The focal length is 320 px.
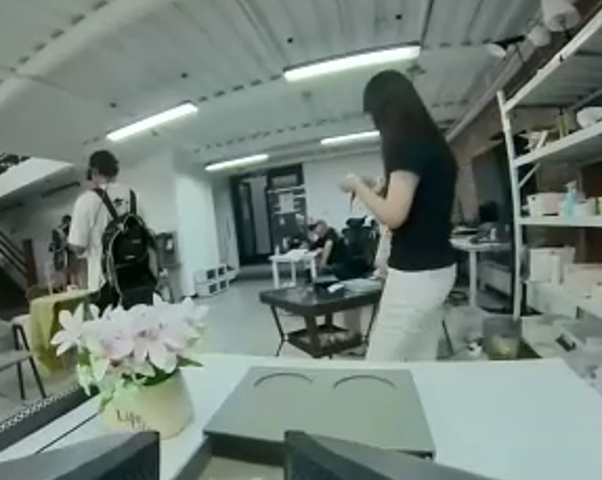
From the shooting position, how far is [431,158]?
1.072 metres

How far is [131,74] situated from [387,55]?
236.2cm

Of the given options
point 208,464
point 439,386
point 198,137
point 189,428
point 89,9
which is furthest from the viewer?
point 198,137

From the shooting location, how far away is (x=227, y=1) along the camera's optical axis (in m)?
2.127

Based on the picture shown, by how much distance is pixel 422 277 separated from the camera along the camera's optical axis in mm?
1109

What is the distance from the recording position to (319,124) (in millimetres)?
5242

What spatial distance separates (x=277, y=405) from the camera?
1.156 feet

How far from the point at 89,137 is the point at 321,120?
11.669ft

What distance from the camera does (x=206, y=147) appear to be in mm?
5301

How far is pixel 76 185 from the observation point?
4147mm

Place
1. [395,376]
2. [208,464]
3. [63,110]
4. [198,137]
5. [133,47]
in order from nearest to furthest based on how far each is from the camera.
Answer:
[208,464], [395,376], [133,47], [63,110], [198,137]

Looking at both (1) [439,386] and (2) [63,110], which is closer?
(1) [439,386]

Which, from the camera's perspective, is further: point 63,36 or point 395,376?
point 63,36

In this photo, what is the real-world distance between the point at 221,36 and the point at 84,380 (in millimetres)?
3028

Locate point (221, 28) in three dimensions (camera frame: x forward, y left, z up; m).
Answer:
(2.445, 0.580, 1.818)

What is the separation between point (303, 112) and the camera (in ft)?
15.338

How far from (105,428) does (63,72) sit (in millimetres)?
3270

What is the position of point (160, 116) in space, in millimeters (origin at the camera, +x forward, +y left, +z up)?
(3031, 1395, 1333)

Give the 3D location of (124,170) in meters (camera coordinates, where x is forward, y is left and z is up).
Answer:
(4.829, 2.905, 1.256)

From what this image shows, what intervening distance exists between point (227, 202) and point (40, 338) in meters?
3.857

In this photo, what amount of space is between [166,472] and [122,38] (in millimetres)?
3017

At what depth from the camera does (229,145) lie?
5390 millimetres

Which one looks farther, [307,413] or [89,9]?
[89,9]
